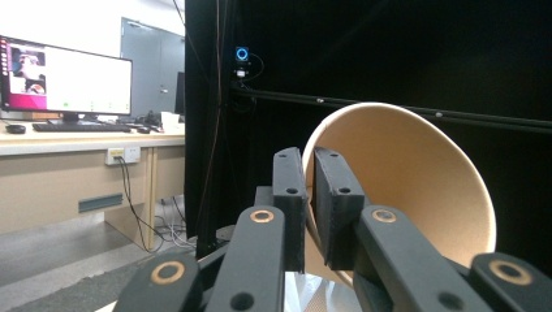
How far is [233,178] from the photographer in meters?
1.682

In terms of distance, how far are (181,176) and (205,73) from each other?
713 millimetres

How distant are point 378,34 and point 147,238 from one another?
1671mm

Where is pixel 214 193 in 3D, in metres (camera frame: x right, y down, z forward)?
(-0.351, 0.217, 1.621)

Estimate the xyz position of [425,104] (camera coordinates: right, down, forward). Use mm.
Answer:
(570, -193, 1067)

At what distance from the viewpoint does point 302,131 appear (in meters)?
1.422

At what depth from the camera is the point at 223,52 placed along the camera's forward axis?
1471 millimetres

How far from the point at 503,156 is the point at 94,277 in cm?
188.3

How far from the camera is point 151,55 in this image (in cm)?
435.5

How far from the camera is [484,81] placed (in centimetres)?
95.4

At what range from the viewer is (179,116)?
2.126 m

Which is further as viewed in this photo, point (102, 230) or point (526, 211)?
point (102, 230)

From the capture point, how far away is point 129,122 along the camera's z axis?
5.896ft

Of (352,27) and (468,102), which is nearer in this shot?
(468,102)

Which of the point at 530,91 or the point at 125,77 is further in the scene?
the point at 125,77

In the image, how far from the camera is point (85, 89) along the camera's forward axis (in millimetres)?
1577

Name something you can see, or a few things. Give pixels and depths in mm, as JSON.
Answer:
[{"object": "monitor", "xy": [64, 81], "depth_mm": 1492}]

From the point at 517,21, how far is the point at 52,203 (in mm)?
1958
